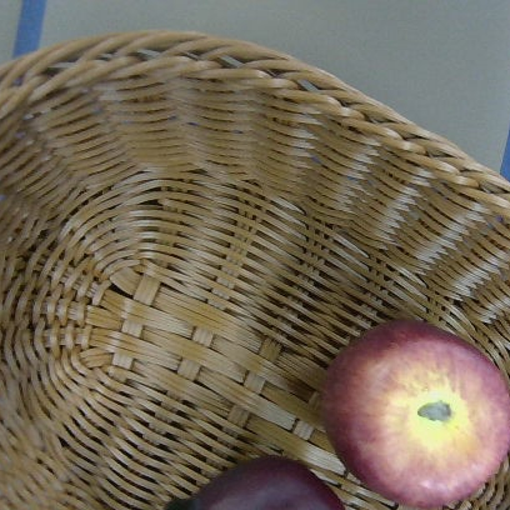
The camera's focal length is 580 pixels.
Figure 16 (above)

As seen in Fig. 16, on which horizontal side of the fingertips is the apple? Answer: right
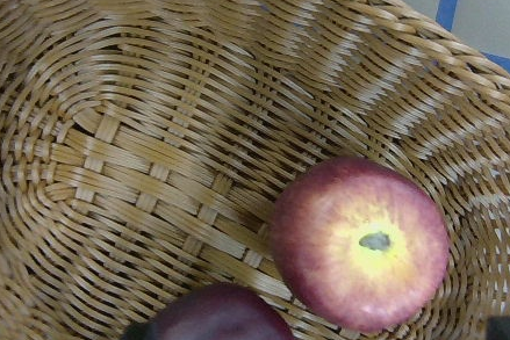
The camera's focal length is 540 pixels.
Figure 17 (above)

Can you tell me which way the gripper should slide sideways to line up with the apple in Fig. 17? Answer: right
